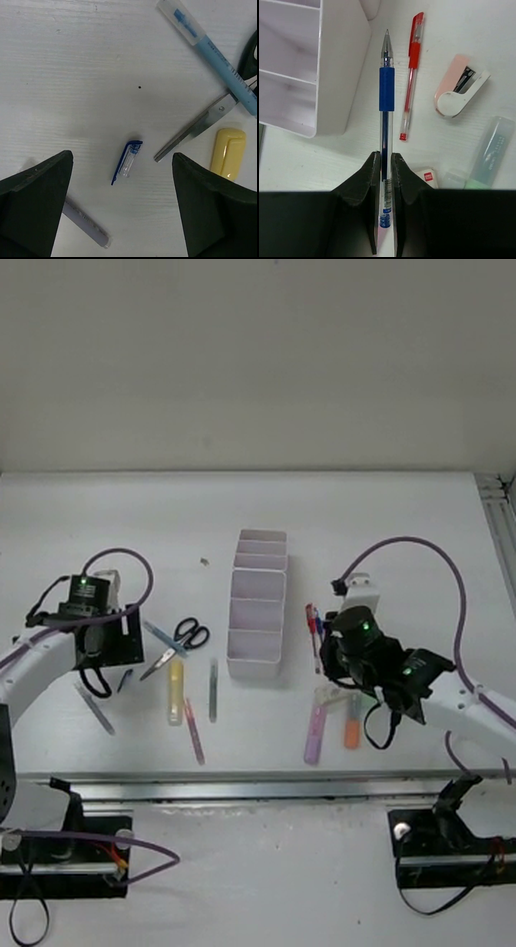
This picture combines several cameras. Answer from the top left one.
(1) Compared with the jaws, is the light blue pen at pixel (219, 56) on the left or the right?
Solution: Right
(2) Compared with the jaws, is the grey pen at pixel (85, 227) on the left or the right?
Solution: Left
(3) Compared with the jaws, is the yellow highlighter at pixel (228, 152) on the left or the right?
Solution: Right
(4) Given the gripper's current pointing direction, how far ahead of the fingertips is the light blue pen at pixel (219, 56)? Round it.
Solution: 0.05 meters
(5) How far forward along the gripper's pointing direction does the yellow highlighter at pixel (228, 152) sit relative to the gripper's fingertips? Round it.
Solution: 0.02 meters
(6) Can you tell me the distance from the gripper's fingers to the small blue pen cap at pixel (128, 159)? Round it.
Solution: 0.04 meters
